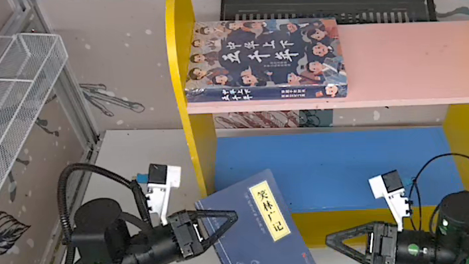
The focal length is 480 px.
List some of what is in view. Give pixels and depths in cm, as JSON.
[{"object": "large illustrated colourful book", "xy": [244, 60], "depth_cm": 72.9}, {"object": "black vent panel", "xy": [395, 4], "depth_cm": 95.3}]
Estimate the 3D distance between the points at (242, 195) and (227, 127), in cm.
54.3
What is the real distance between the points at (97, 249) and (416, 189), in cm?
45.6
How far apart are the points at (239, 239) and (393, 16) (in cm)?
54.5
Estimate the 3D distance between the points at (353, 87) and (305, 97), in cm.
7.7
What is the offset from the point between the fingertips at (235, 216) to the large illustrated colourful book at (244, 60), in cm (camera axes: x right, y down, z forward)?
1.5, -23.7, -0.8
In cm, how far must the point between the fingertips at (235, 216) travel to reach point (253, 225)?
3.2
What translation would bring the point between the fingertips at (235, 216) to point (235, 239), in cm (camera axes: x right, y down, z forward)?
0.2, 3.3, -0.9
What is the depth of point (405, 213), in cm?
72.3
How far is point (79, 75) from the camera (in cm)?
113.5
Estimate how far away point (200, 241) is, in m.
0.69
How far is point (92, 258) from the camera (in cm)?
59.9
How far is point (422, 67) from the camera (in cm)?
77.2
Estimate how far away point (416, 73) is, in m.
0.76
